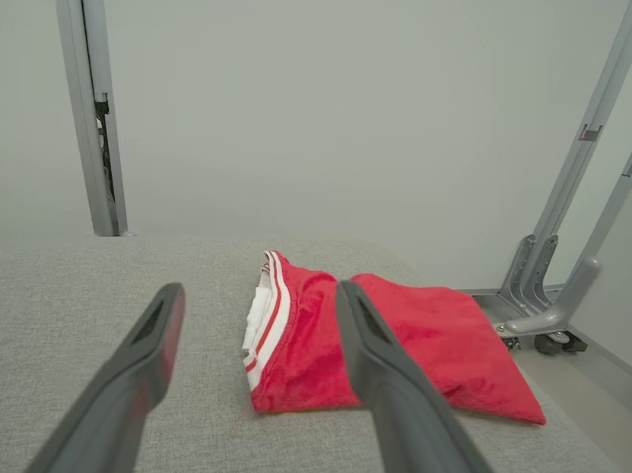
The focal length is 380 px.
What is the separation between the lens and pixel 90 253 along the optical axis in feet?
1.177

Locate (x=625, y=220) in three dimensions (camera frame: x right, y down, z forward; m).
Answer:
(0.581, -0.031, 0.787)

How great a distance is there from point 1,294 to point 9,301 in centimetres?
1.6

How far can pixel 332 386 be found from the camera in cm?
23.5

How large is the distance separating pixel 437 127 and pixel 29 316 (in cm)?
69.5

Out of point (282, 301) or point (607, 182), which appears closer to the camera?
point (282, 301)

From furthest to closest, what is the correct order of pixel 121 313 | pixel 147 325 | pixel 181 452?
pixel 121 313
pixel 181 452
pixel 147 325

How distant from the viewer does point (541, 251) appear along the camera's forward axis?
95.7cm

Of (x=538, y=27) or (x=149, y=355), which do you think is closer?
(x=149, y=355)

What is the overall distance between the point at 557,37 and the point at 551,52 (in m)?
0.026

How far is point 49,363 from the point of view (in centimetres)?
22.4

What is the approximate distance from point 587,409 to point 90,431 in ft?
3.104

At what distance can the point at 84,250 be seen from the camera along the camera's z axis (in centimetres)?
36.4

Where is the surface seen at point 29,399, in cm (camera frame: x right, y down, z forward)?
(-17.1, 10.0, 20.0)

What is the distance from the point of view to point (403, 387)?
0.246 ft

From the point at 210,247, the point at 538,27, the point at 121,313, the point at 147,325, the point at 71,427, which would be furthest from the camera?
the point at 538,27

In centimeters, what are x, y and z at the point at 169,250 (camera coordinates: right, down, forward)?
(-15.5, 1.5, 38.3)

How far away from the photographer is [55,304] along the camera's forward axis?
0.278 metres

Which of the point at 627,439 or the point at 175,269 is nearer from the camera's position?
the point at 175,269

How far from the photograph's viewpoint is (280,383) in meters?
0.219

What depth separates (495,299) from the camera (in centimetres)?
100.8

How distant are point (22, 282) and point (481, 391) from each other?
0.378 m

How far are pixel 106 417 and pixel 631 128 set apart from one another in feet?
3.325
